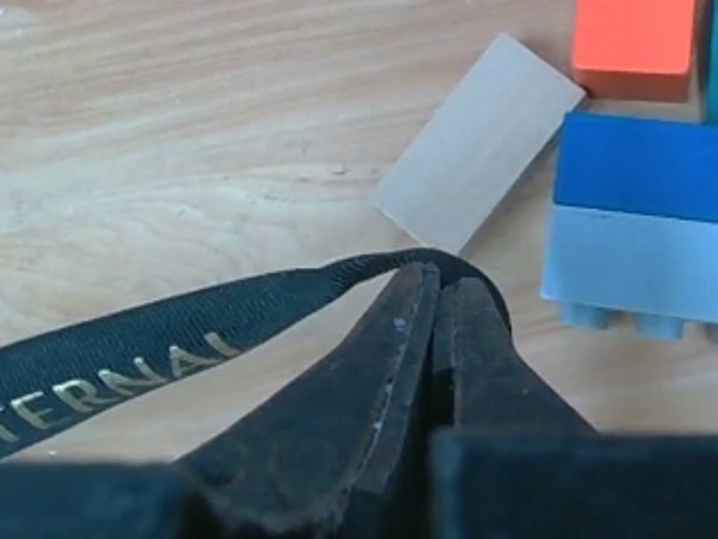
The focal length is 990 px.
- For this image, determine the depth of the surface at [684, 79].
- Roughly 19.6 centimetres from the viewpoint.
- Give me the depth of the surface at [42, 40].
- Close to 27.3 centimetres.
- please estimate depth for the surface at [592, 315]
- Estimated at 19.5 centimetres.
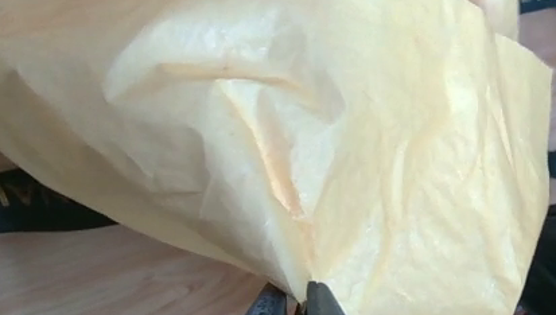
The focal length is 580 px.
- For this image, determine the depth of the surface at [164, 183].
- Roughly 13.6 centimetres from the viewpoint.
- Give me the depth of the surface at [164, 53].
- Close to 13.9 centimetres.
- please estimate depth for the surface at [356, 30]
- Estimated at 15.9 centimetres.
